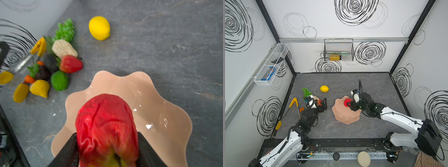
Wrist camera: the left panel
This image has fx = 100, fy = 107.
Figure out whether the strawberry at [70, 64] or the surface at [88, 124] is nearer the camera. Format: JSON
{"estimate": "surface at [88, 124]"}
camera to the surface at [62, 130] distance pls
(in centimetres) Format: JSON
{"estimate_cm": 20.6}
Range to the surface at [166, 4] (centimetres)? Format: JSON
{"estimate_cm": 33.4}
Is the surface at [4, 40] farther from the camera than the surface at [217, 7]? Format: JSON
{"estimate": true}
Would the surface at [147, 158] be more than 3cm from the camera in this shot? Format: JSON
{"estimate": true}
What distance is there between the strawberry at [70, 64] and the surface at [147, 158] (centimetres)? Format: JSON
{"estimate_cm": 31.1}
